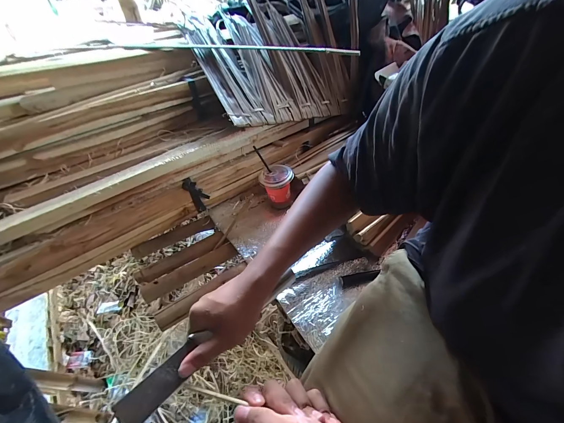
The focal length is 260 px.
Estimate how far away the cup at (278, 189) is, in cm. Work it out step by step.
Opposite edges: (279, 164), (279, 209)
Physical span ≈ 12.8 cm
Span in the image = 209 − 164 = 45 px
Depth = focal length × physical span / span in the image = 260 × 12.8 / 45 = 74.0 cm
